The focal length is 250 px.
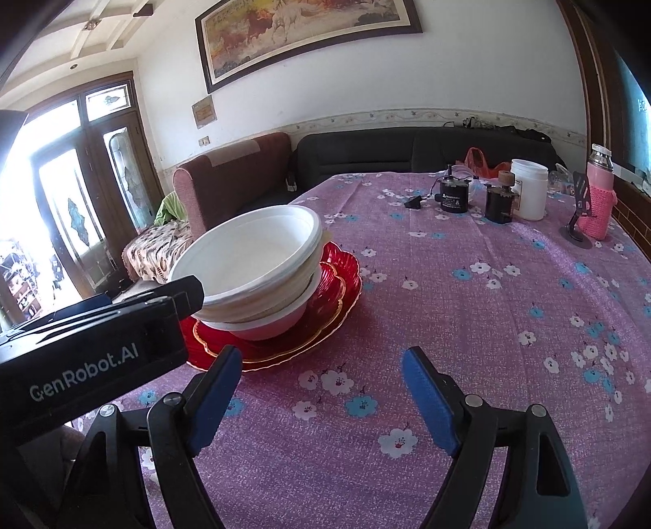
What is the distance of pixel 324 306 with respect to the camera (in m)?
0.237

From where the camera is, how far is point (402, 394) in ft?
0.560

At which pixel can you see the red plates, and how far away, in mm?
(329,313), 221 mm

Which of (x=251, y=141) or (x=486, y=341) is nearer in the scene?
(x=486, y=341)

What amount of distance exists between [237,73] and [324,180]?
1349 mm

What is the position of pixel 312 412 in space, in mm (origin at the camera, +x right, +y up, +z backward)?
(-7, -99, -170)

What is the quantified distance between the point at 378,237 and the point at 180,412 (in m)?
0.347

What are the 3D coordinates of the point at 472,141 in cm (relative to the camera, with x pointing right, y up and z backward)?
(87.2, 80.3, -108.0)

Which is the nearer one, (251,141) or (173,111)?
(251,141)

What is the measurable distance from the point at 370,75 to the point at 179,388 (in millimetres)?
1897

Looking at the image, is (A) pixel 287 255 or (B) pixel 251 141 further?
(B) pixel 251 141

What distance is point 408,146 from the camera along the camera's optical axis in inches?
50.45

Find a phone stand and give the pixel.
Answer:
(580,211)

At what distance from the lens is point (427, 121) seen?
130.6 centimetres

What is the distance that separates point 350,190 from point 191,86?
249.1cm

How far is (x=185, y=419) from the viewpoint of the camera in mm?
63

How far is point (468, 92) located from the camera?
105.3 cm

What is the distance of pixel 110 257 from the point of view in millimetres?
2177

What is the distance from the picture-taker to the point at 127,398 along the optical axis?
0.600 ft
